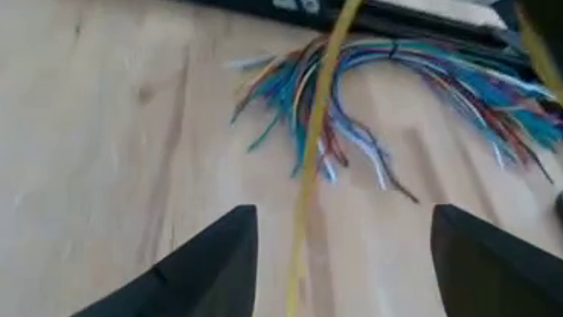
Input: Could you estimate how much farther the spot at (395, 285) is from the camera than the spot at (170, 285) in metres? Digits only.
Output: 0.253
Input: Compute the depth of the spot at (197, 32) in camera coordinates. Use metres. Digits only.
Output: 0.454
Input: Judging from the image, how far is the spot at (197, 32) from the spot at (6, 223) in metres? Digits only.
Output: 0.243
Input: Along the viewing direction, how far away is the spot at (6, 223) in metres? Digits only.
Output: 0.279
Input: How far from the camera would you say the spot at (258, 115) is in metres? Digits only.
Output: 0.398
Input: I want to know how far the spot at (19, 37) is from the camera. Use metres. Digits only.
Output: 0.384
